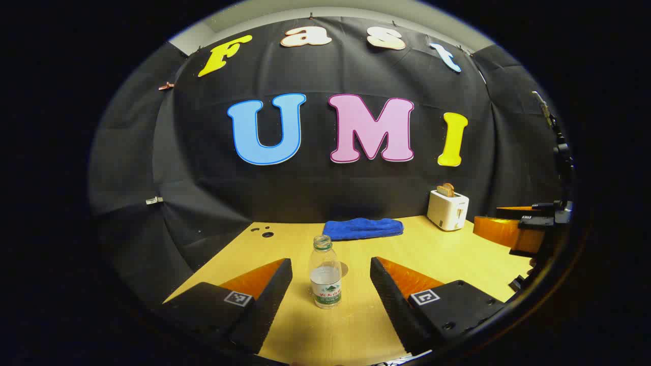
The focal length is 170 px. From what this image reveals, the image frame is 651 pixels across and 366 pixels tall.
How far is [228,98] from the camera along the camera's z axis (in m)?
0.512

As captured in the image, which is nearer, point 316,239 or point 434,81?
point 316,239

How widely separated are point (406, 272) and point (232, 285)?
143 mm

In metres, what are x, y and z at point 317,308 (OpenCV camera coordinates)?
(-0.019, 0.323, 0.272)

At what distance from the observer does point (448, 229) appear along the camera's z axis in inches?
21.22

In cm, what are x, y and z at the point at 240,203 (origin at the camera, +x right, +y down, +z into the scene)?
(-39.0, 9.4, 67.0)

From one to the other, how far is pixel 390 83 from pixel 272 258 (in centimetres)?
89.8

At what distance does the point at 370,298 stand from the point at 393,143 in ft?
2.030

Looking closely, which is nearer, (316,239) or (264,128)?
(316,239)

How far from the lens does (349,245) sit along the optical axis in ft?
1.806

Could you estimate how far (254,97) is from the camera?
1.718 feet

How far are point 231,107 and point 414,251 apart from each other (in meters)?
0.950

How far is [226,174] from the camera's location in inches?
24.25

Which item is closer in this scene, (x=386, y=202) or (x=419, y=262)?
(x=419, y=262)

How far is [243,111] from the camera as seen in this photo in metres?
0.534

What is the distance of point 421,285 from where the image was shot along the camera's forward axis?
8.3 centimetres

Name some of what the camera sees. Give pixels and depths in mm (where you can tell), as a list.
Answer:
- folded blue cloth [362, 228]: 628 mm
- table [457, 254]
- bottle [325, 273]: 243 mm
- white toaster [447, 209]: 545 mm

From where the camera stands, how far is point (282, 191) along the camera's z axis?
66.3 cm
